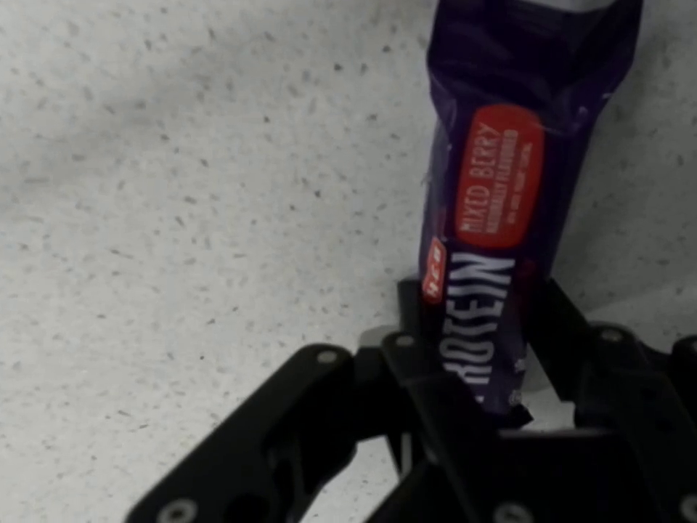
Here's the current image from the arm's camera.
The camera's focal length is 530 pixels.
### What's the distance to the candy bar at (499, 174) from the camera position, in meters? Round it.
0.12 meters.

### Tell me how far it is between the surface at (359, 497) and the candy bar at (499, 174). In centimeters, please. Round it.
16 centimeters.

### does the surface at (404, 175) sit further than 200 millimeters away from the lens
No.

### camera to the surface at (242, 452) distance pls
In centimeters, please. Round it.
9 centimeters.

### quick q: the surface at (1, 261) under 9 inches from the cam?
Yes.

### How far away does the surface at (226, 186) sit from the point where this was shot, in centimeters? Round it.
15 centimeters.

